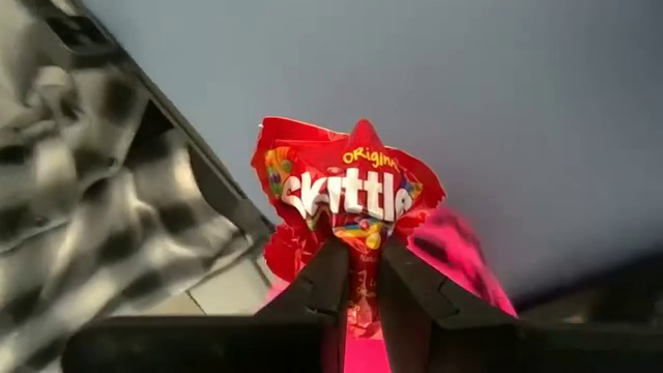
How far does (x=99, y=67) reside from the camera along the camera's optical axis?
0.307 metres

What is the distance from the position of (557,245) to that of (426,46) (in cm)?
16.6

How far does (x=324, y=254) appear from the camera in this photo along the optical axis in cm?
8.7

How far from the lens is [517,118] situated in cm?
21.4

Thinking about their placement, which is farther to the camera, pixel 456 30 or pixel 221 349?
pixel 456 30

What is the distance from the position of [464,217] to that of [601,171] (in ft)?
0.291

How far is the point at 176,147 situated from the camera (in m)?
0.350

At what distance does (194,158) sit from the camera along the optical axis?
13.61 inches

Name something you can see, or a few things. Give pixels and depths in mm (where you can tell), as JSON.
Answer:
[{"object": "red candy packet", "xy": [347, 192], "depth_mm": 92}, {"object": "pink basket", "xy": [455, 258]}]

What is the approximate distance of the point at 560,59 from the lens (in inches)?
7.60

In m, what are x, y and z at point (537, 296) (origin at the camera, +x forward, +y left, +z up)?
(0.256, -0.157, -0.084)

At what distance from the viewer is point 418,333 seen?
0.068m

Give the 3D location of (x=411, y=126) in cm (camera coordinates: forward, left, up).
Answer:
(24.4, -5.7, 4.4)

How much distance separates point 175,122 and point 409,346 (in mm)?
331

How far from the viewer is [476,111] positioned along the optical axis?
222mm

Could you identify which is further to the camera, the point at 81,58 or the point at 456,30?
the point at 81,58

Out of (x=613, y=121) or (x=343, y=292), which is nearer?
(x=343, y=292)

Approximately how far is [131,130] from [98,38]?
88mm
